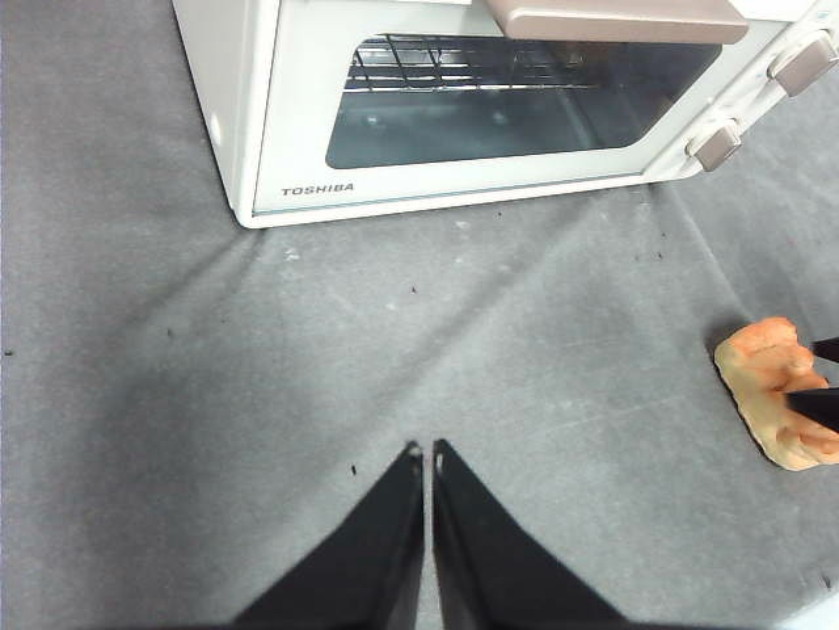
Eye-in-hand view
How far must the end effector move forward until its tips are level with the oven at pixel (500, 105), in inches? About 14.5 in along the axis.
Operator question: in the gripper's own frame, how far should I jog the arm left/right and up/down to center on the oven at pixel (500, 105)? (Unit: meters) You'd move 0.054 m to the right and 0.063 m up.
